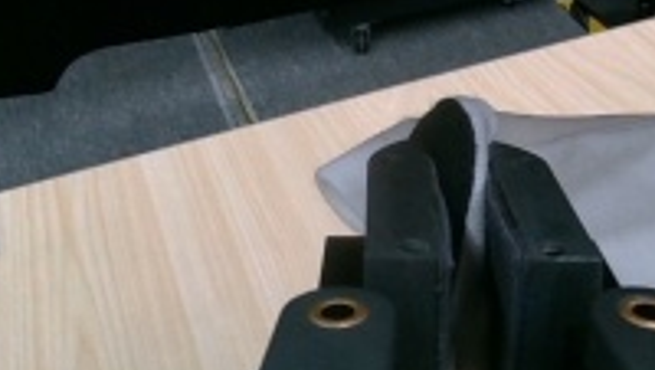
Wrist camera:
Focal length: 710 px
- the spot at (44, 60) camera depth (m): 1.2
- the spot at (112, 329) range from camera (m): 0.3
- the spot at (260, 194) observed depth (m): 0.3
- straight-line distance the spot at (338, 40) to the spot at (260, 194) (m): 1.2
